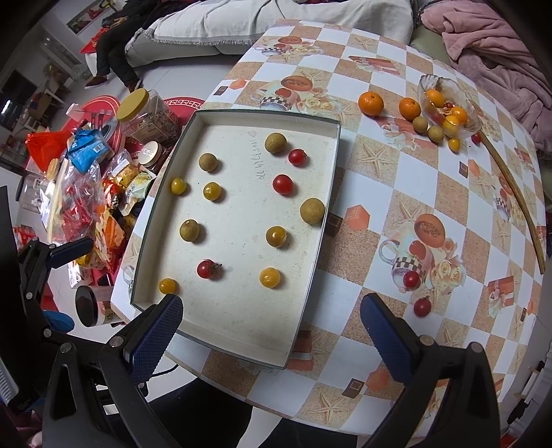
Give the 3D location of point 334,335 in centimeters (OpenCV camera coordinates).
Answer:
(7.2, 11.4, 21.5)

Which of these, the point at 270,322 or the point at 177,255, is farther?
the point at 177,255

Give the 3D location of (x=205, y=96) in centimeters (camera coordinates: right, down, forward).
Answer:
(-39.7, -83.9, 103.4)

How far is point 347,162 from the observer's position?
0.813 ft

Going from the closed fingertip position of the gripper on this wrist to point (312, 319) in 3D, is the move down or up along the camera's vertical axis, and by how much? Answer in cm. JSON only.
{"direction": "down", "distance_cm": 5.9}

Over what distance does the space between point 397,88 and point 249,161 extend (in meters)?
0.298

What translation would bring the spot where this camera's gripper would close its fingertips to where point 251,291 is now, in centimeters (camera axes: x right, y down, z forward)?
(-2.3, 2.7, 10.6)

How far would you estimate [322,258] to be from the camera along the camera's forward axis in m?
0.234

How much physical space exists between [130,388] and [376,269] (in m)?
0.244

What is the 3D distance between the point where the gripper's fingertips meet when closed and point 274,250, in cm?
11.2

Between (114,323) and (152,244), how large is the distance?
366 millimetres

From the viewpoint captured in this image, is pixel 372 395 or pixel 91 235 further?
pixel 91 235

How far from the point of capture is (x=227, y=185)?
26.3 cm

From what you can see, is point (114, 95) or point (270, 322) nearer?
point (270, 322)

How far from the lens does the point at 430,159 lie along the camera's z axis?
0.228 m

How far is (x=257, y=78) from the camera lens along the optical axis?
11.78 inches

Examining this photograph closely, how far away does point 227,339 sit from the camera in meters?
0.227

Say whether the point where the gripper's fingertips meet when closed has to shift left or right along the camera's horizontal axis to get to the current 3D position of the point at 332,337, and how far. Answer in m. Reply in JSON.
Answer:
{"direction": "right", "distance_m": 0.070}

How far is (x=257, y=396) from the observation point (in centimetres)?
20.8

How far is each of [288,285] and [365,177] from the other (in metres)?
0.162

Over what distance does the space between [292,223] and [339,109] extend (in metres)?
0.193

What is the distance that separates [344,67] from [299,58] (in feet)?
0.291

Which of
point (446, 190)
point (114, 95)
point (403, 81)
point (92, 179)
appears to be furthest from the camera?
point (114, 95)

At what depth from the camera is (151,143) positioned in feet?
1.529

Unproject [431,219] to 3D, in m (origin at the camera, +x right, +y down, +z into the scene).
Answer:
(0.208, -0.021, 0.216)

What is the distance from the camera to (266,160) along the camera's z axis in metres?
0.261

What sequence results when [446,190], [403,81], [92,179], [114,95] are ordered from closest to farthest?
[446,190]
[403,81]
[92,179]
[114,95]
